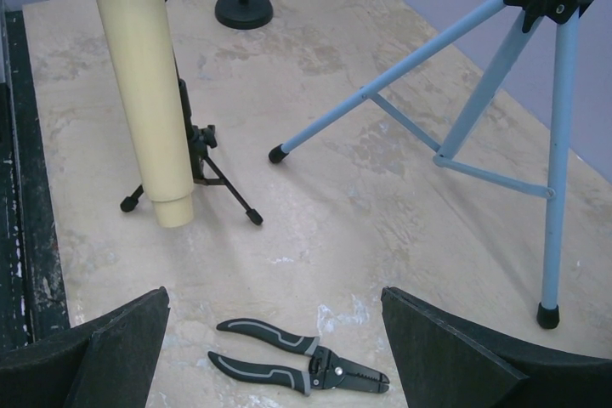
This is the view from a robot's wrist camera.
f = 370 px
Input: If I'm looking into the lens and want the tripod near (200,136) moved next to the light-blue stand leg near (567,30), do I move it to my right or left?
Output: left
Input: If the light-blue stand leg near (567,30) is dragged toward the tripod near (200,136), which side of the light-blue stand leg near (567,30) leads, left or right?
Output: left
Input: Trimming the image upward from its lower edge, which of the tripod near (200,136) or the light-blue stand leg near (567,30) is the first to be trimmed off?
Output: the tripod
